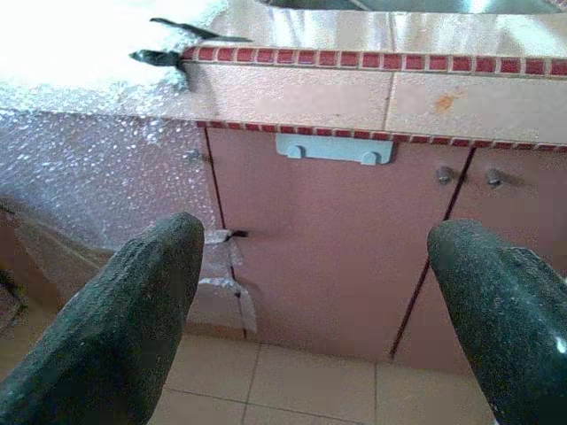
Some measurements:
Operator: Find the real distance, not the image one, between the grey cabinet handle near 444,175 and the surface at 109,194. Give it in cm. Digits only. Answer "skip" if you can't see it.
Robot: 44.5
